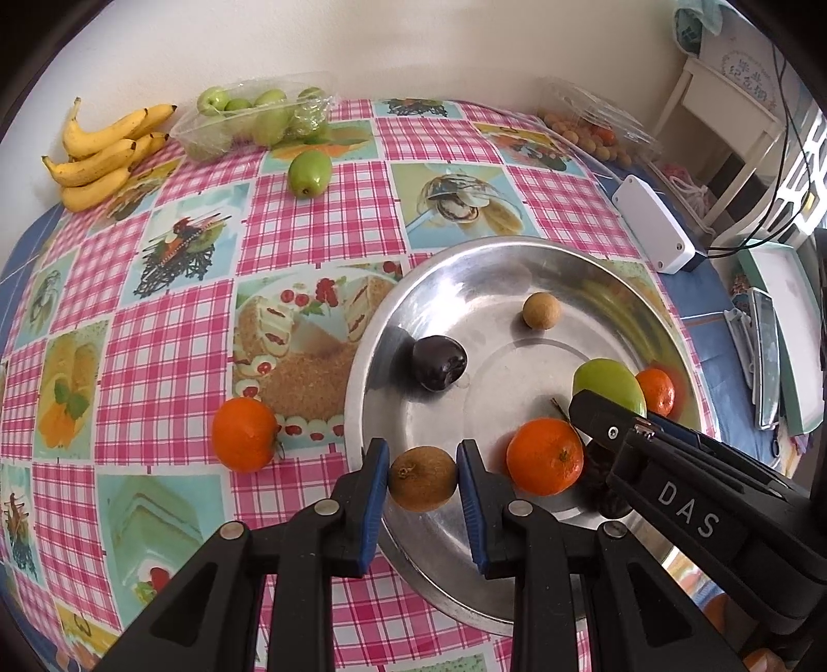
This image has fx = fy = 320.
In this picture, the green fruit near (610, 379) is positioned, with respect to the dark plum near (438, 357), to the right.
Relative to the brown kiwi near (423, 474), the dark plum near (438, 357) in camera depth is farther.
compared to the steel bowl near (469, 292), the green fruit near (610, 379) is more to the right in this shot.
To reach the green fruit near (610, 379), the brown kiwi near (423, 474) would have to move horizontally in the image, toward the right.
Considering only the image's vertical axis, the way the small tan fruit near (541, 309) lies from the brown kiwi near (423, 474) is up.
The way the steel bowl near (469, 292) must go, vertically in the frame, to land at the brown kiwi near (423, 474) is down.
